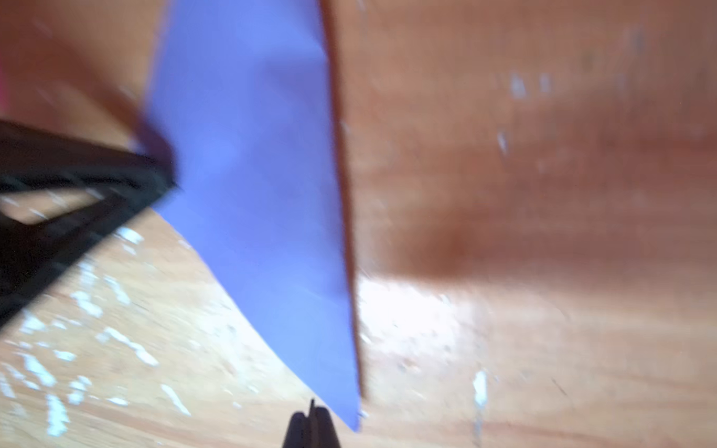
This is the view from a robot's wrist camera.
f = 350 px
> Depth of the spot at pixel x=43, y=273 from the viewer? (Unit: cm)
11.2 cm
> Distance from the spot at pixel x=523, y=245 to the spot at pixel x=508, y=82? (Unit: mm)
46 mm
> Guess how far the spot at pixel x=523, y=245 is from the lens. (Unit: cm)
11.9 cm
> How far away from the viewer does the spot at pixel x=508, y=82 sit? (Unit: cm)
10.8 cm
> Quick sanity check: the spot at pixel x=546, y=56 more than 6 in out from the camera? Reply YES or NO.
NO
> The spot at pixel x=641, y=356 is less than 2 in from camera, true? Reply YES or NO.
NO
